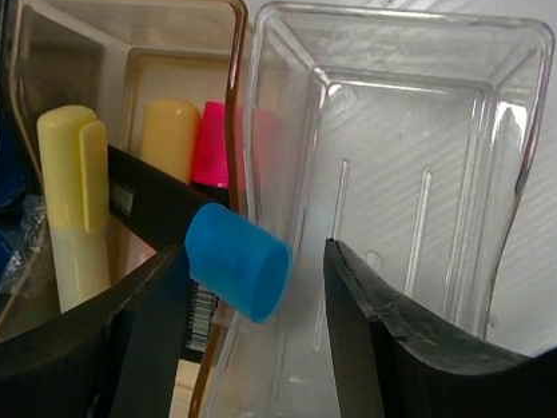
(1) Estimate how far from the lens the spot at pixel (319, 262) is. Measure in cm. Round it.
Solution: 21 centimetres
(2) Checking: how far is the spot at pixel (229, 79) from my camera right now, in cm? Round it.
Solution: 15 centimetres
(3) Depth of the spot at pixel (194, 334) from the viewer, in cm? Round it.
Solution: 21 centimetres
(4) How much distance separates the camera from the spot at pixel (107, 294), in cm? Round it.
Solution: 11 centimetres
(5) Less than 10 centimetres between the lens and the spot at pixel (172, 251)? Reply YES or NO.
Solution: NO
